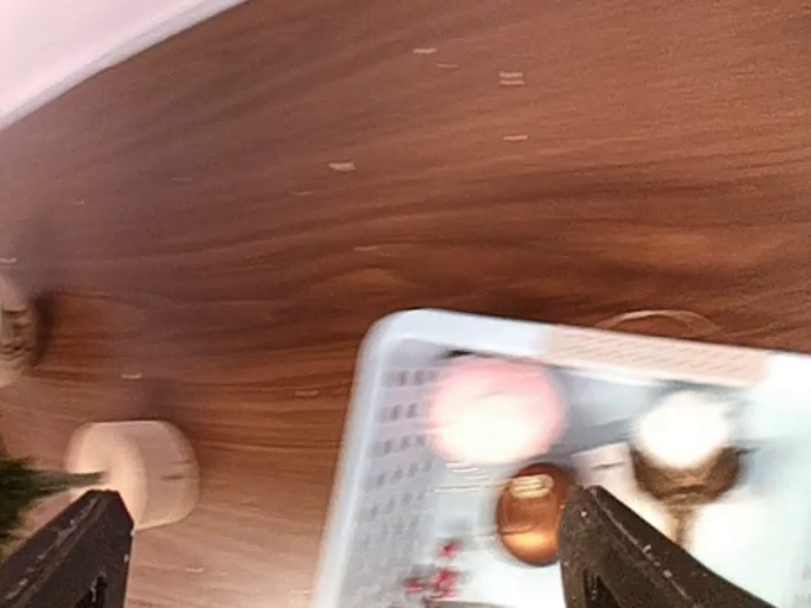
Would taping a card over the left half of the image leave the brown bauble mostly uncovered?
yes

With the least rotation, the arm should get the brown bauble off the edge of the image. Should the camera yaw left or right?
left

